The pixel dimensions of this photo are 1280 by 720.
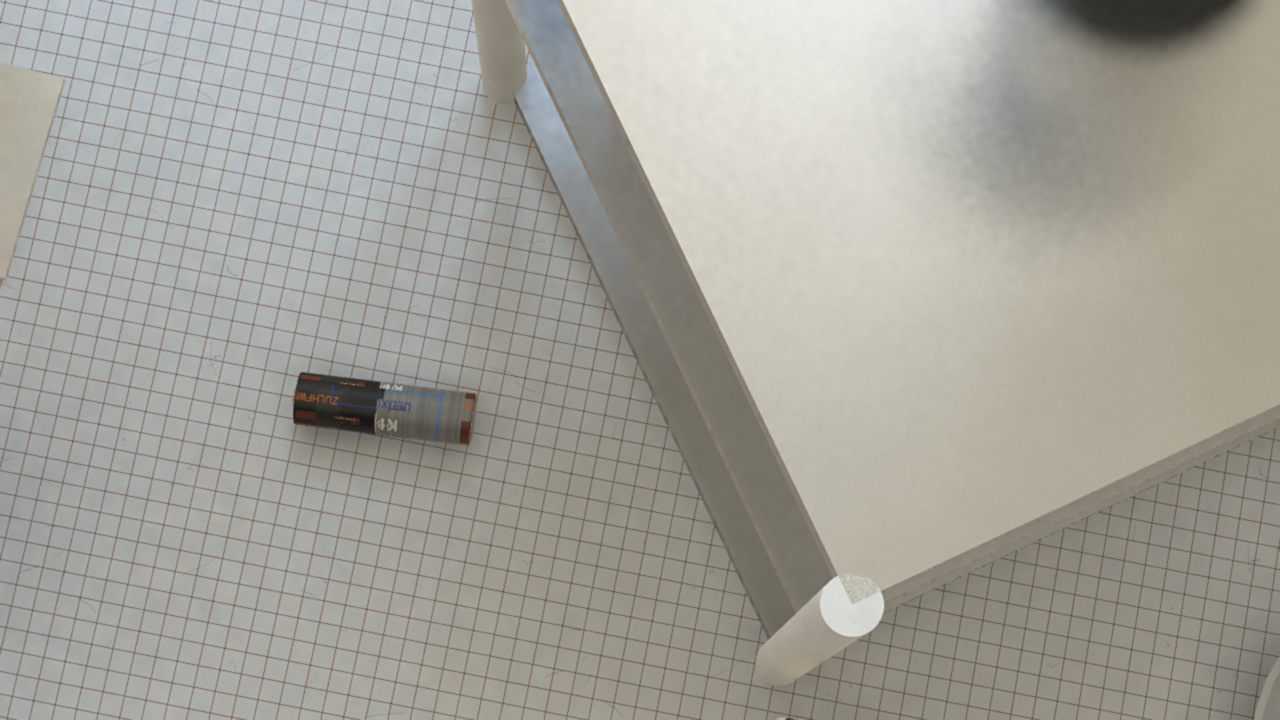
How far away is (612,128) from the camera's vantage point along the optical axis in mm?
905

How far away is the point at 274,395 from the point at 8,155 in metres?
0.146

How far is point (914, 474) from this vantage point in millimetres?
752

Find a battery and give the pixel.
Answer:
[384, 408]

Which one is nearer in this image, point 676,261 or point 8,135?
point 676,261

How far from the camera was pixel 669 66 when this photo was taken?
2.533 ft

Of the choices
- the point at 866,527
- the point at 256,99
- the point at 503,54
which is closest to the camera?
the point at 866,527

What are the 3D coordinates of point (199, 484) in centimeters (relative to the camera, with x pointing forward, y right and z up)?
(102.6, -17.4, -4.9)

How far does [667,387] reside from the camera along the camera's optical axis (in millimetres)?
1025

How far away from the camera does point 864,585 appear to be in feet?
2.449

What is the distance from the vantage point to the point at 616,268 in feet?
3.387

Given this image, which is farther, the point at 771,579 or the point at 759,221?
the point at 771,579

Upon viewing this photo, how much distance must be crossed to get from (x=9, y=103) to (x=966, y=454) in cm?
47.5

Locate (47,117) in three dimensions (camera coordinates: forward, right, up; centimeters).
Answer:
(104.8, -23.9, 9.8)

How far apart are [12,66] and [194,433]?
0.168 m

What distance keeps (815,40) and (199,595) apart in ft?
1.253

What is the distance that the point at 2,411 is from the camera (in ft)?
3.379

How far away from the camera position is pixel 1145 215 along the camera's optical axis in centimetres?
76.7
